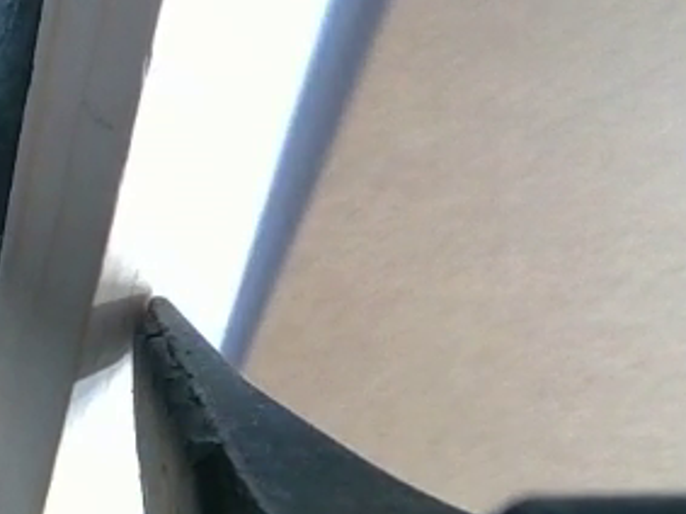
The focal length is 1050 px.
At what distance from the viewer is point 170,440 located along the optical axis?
99 mm

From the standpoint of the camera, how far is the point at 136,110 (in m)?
0.126

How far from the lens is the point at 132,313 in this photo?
0.150m

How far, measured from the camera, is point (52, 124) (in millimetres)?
132

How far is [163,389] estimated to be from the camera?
0.107 metres

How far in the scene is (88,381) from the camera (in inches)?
5.83

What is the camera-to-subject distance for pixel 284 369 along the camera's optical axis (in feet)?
0.716

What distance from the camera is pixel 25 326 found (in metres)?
0.146

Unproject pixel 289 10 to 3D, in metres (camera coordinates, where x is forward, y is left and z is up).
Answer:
(0.150, 0.008, 0.035)

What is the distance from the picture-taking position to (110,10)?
122mm
